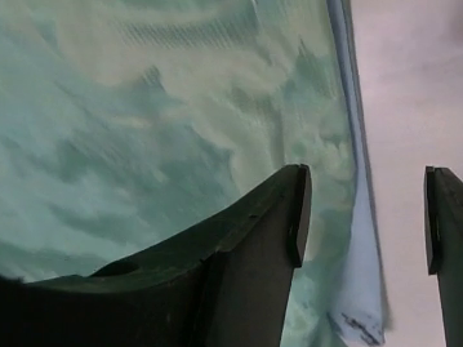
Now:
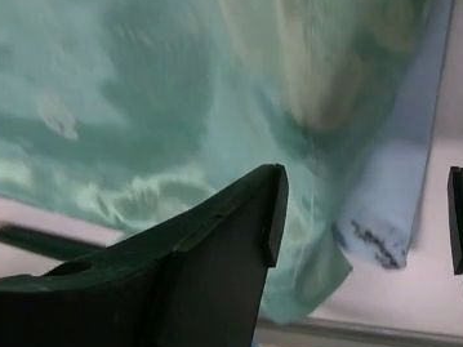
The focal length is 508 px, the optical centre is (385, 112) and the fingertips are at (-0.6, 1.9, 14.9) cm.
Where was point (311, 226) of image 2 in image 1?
[309, 319]
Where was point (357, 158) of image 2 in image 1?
[334, 268]
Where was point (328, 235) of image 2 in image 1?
[325, 324]
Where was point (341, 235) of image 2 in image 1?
[336, 324]
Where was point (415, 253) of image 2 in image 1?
[389, 332]
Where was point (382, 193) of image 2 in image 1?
[357, 291]
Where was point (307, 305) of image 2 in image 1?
out of view
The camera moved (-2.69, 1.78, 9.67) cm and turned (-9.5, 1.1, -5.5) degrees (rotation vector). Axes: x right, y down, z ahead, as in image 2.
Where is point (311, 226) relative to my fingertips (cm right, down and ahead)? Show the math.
In image 1: (309, 319)
Lens distortion: small
Without the rotation = (309, 319) rotated by (9.5, -1.1, 5.5) degrees = (288, 219)
Parallax in x = 288 − 311 = -23 px
Pixels from centre = 288 − 385 = -97 px
Depth = (focal length × move right − pixels from centre × move ahead) ÷ parallax = (508 × (-2.69) − (-97) × 9.67) ÷ (-23) = (-1366.52 − (-937.99)) ÷ (-23) = -428.53 ÷ (-23) = 18.6 cm
Right of the camera = (x − centre x) × depth ÷ focal length = (311 − 385) × 18.6 ÷ 508 = -2.7 cm
Down from the camera = (y − centre y) × depth ÷ focal length = (226 − 112) × 18.6 ÷ 508 = 4.2 cm
From the fingertips = (right, down, depth) − fingertips = (-2.7, 4.2, 18.6) − (-0.6, 1.9, 14.9) = (-2.1, 2.3, 3.7) cm
Between the fingers? no
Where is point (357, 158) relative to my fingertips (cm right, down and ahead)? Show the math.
In image 1: (334, 268)
Lens distortion: small
Without the rotation = (334, 268) rotated by (9.5, -1.1, 5.5) degrees = (316, 174)
Parallax in x = 316 − 357 = -41 px
Pixels from centre = 316 − 385 = -69 px
Depth = (focal length × move right − pixels from centre × move ahead) ÷ parallax = (508 × (-2.69) − (-69) × 9.67) ÷ (-41) = (-1366.52 − (-667.23)) ÷ (-41) = -699.29 ÷ (-41) = 17.1 cm
Right of the camera = (x − centre x) × depth ÷ focal length = (357 − 385) × 17.1 ÷ 508 = -0.9 cm
Down from the camera = (y − centre y) × depth ÷ focal length = (158 − 112) × 17.1 ÷ 508 = 1.5 cm
From the fingertips = (right, down, depth) − fingertips = (-0.9, 1.5, 17.1) − (-0.6, 1.9, 14.9) = (-0.3, -0.4, 2.2) cm
Between the fingers? no
